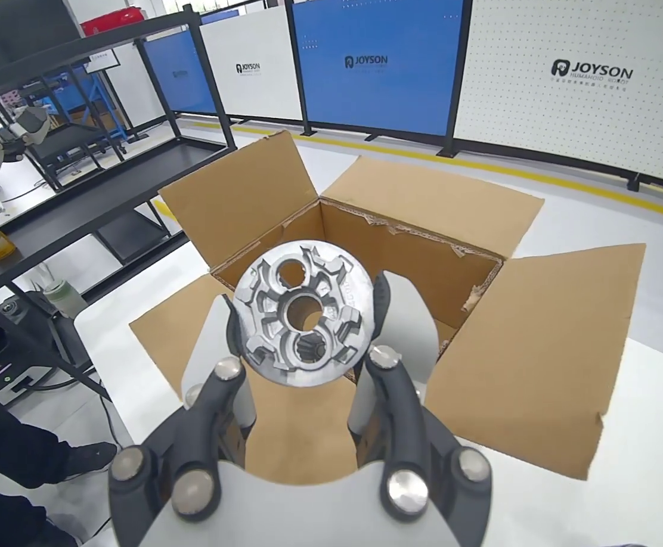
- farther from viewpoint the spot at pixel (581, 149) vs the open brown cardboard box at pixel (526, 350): the spot at pixel (581, 149)
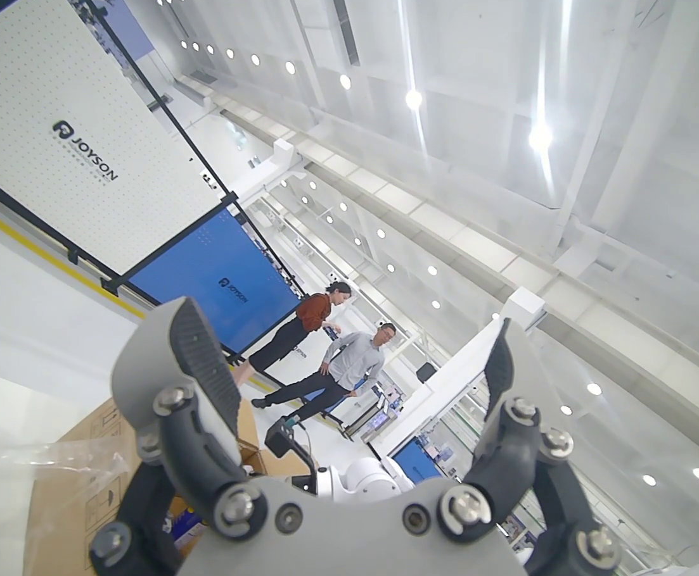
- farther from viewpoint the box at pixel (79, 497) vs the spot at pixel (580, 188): the spot at pixel (580, 188)
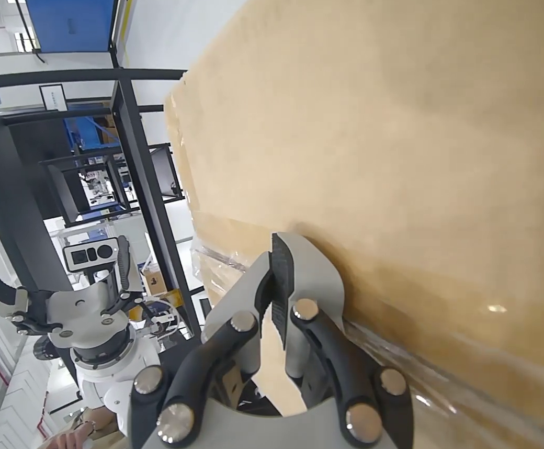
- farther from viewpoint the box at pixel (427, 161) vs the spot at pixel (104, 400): the spot at pixel (104, 400)
